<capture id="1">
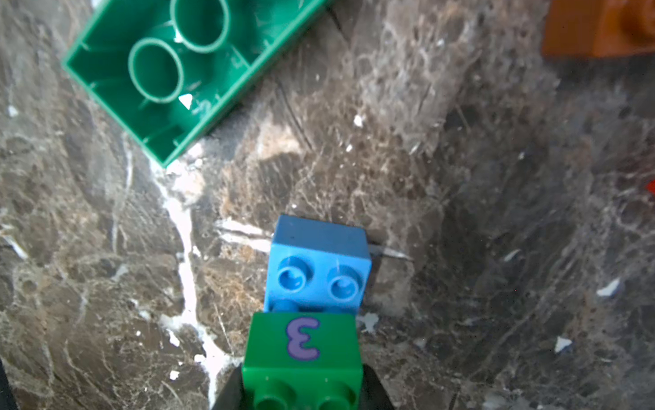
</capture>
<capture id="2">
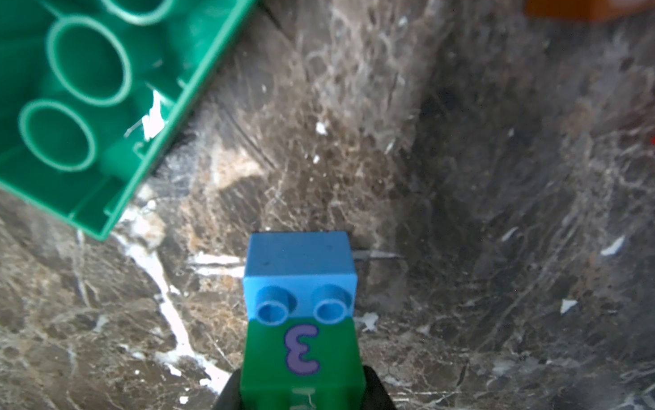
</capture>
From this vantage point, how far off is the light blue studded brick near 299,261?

about 8.5 centimeters

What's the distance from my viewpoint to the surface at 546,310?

about 13.1 centimeters

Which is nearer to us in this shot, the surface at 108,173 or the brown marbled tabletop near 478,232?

the surface at 108,173

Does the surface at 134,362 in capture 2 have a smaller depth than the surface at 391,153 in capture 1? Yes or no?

no

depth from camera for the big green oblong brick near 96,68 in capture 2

about 5.1 centimeters

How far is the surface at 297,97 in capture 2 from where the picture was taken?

about 7.6 centimeters

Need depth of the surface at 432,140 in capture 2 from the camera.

about 8.6 centimeters

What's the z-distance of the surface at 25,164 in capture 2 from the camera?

about 5.7 centimeters

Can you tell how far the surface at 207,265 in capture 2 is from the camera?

about 10.1 centimeters

